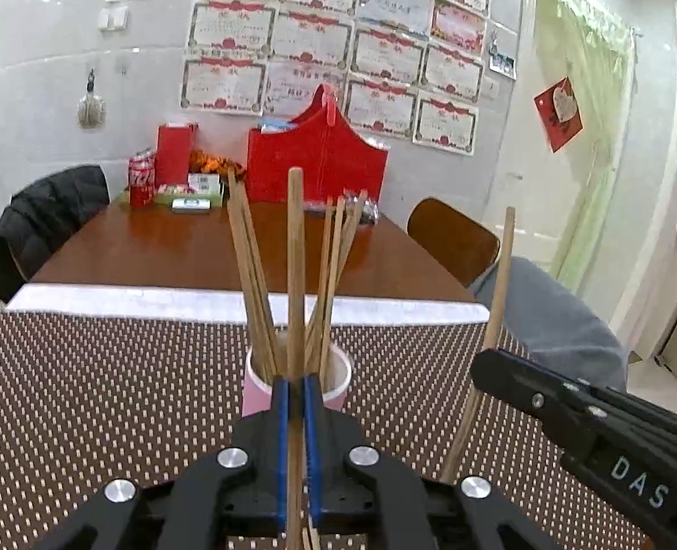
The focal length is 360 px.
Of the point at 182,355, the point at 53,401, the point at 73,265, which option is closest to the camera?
the point at 53,401

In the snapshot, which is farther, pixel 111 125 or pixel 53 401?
pixel 111 125

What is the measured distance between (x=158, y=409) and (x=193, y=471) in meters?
0.289

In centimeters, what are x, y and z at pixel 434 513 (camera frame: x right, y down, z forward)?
(2.3, 5.1, 6.5)

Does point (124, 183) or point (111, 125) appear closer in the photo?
point (111, 125)

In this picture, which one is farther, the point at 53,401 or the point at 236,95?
the point at 236,95

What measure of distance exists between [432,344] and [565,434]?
43.9cm

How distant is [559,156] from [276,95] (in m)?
1.476

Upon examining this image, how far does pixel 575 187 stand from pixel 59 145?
2.453 meters

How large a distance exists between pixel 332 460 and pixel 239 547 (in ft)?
0.704

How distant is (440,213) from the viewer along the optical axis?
1.119 metres

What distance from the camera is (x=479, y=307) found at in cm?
65.0

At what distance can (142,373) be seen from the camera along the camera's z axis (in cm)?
33.9

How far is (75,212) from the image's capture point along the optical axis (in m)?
0.700

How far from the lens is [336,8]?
971 mm

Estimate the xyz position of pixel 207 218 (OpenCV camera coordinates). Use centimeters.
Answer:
(-30.8, -13.9, 81.4)

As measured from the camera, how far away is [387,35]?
3.454ft

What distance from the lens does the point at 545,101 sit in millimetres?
1424

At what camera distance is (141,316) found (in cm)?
42.5

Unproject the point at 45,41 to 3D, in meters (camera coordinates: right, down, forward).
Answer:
(-0.939, -0.828, 0.718)

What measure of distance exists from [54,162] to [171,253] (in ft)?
2.697

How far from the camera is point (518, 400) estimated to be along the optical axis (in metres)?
0.120

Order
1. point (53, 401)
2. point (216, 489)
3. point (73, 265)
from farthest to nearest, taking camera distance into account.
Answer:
point (73, 265) > point (53, 401) > point (216, 489)
